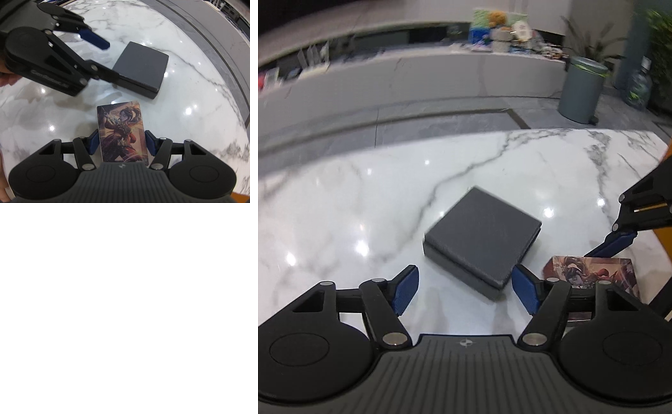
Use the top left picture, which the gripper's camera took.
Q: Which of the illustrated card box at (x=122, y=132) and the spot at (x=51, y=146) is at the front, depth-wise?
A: spot at (x=51, y=146)
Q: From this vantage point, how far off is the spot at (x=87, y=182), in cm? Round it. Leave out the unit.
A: 4
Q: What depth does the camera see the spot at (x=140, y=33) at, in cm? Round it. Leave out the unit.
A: 19
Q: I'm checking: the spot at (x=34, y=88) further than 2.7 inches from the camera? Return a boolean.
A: True
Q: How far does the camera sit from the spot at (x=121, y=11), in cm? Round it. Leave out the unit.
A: 23
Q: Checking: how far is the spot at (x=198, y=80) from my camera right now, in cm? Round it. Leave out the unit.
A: 16
